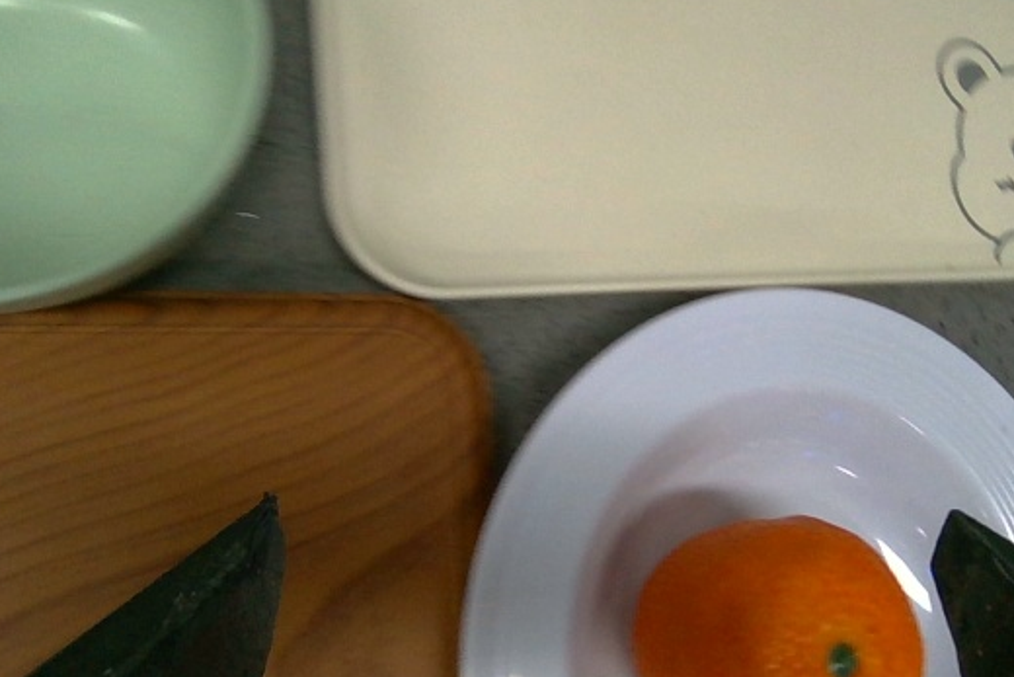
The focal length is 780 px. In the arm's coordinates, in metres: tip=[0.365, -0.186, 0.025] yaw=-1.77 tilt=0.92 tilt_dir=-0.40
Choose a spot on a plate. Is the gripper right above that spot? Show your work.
Plate: at (541, 599)
Where the gripper would land: (440, 622)
Offset right in the picture ≈ 0.024 m
Offset up in the picture ≈ 0.005 m
Picture right, in the arm's axes = (cos(yaw), sin(yaw)) = (cos(-1.77), sin(-1.77)) = (-0.198, -0.980)
Picture up, in the arm's axes = (-sin(yaw), cos(yaw)) = (0.980, -0.198)
Move = offset right · picture right + offset up · picture up = 0.024 · (-0.198, -0.980) + 0.005 · (0.980, -0.198) = (0.000, -0.025) m
Goal = tip + move = (0.365, -0.186) + (0.000, -0.025) = (0.365, -0.211) m
Length of the move = √(0.000² + (-0.025)²) = 0.025 m
Lined up (within 0.02 m)? 0.025 ≥ 0.02, so no
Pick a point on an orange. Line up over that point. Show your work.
Orange: at (777, 650)
Where the gripper would land: (440, 622)
Offset right in the picture ≈ 0.069 m
Offset up in the picture ≈ -0.009 m
Picture right, in the arm's axes = (cos(yaw), sin(yaw)) = (cos(-1.77), sin(-1.77)) = (-0.198, -0.980)
Picture up, in the arm's axes = (-sin(yaw), cos(yaw)) = (0.980, -0.198)
Move = offset right · picture right + offset up · picture up = 0.069 · (-0.198, -0.980) + (-0.009) · (0.980, -0.198) = (-0.022, -0.066) m
Goal = tip + move = (0.365, -0.186) + (-0.022, -0.066) = (0.343, -0.252) m
Length of the move = √((-0.022)² + (-0.066)²) = 0.070 m
Lined up before the move (within 0.02 m)? 0.070 ≥ 0.02, so no
